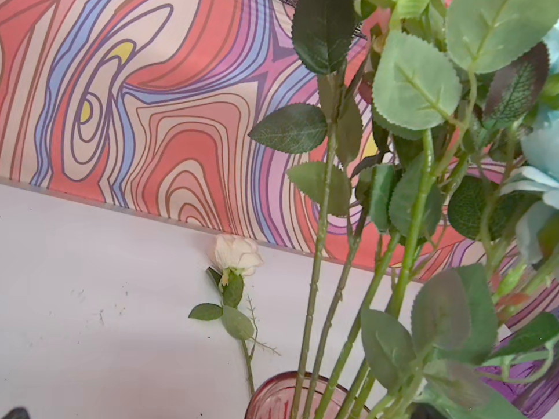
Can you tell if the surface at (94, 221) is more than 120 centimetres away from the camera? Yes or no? no
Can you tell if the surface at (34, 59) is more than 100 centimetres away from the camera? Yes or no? no
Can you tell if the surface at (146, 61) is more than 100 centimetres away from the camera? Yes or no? no
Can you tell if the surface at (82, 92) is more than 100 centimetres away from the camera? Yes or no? no
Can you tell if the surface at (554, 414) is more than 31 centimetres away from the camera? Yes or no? yes
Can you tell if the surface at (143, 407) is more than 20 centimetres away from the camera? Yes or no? yes
